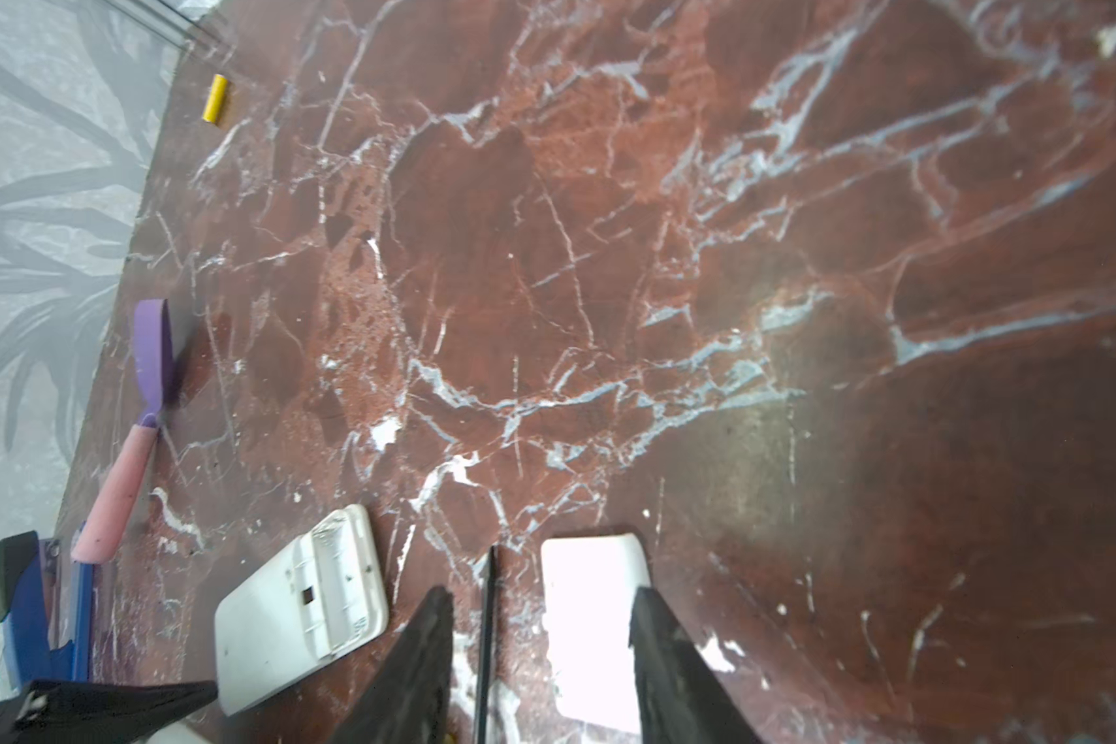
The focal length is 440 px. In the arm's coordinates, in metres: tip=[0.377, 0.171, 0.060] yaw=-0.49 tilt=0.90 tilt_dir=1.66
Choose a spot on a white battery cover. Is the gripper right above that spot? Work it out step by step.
White battery cover: pixel (593, 612)
Going straight down, the gripper lands at: (624, 568)
Gap right in the picture ≈ -0.012 m
Gap up in the picture ≈ -0.013 m
Picture right, in the arm's axes = (cos(yaw), sin(yaw)) = (cos(-0.49), sin(-0.49)) = (0.882, -0.471)
Picture up, in the arm's axes = (-sin(yaw), cos(yaw)) = (0.471, 0.882)
Move = gap right × picture right + gap up × picture up = -0.012 × (0.882, -0.471) + (-0.013) × (0.471, 0.882) = (-0.017, -0.006) m
Target = tip + move = (0.377, 0.171) + (-0.017, -0.006) = (0.360, 0.165) m
Length of the move = √((-0.017)² + (-0.006)²) = 0.018 m
Lined up (within 0.02 m)? 0.018 < 0.02, so yes
